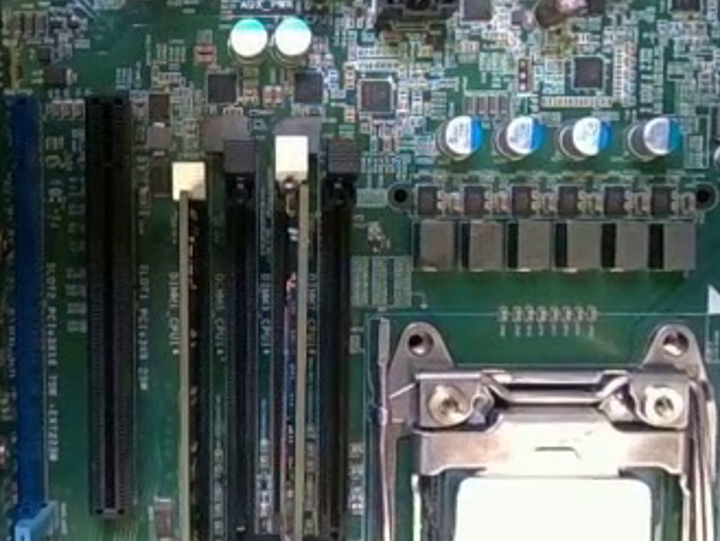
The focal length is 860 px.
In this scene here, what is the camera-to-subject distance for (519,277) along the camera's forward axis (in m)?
0.197

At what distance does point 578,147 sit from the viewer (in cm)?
19.0

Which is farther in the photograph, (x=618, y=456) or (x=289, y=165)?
(x=618, y=456)

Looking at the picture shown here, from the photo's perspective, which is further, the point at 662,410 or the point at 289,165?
the point at 662,410

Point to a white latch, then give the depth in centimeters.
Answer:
(292, 154), 17.1 centimeters

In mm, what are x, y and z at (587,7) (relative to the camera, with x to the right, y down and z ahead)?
(48, -57, 197)

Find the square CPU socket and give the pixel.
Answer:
[554, 509]

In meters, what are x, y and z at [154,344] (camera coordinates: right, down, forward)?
(-0.046, 0.016, 0.187)

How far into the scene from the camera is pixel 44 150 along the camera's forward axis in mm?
182

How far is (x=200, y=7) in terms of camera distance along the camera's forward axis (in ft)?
0.611

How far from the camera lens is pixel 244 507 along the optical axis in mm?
186

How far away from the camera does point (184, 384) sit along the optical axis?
0.518 feet

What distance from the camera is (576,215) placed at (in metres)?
0.197

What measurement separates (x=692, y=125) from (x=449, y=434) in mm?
86

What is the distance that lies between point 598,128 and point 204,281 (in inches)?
3.47

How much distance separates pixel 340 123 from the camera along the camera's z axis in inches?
7.51

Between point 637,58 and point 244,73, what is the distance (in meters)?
0.086

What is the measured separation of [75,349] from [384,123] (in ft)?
0.276
